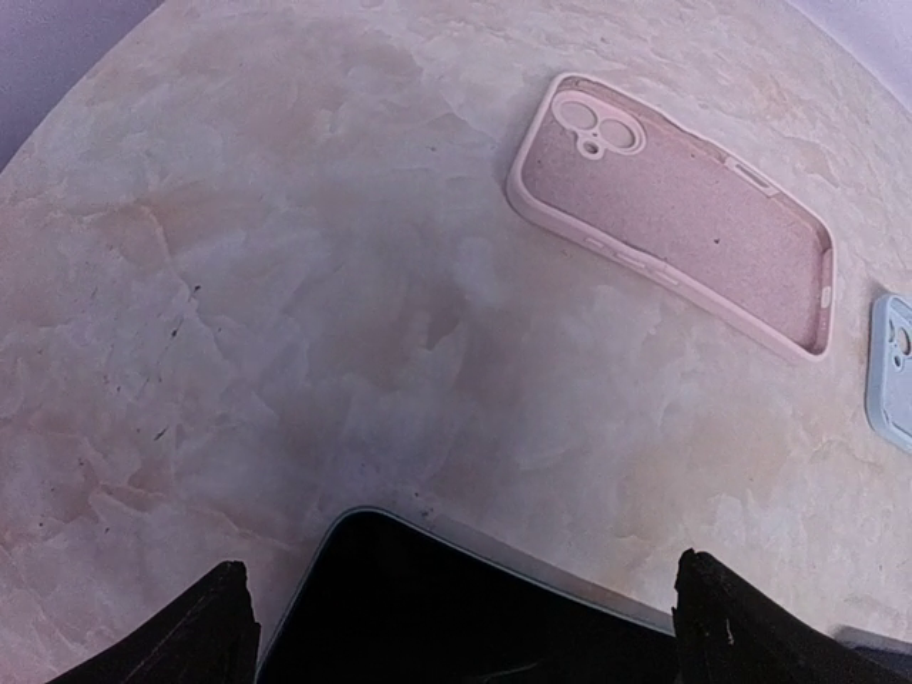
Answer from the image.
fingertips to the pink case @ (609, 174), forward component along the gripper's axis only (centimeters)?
12.8
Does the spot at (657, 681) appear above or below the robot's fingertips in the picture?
below
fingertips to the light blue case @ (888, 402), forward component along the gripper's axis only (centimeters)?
8.6
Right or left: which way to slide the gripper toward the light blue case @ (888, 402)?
right
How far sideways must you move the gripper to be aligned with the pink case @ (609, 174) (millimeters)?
right by 58
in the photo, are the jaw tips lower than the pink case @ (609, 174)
yes
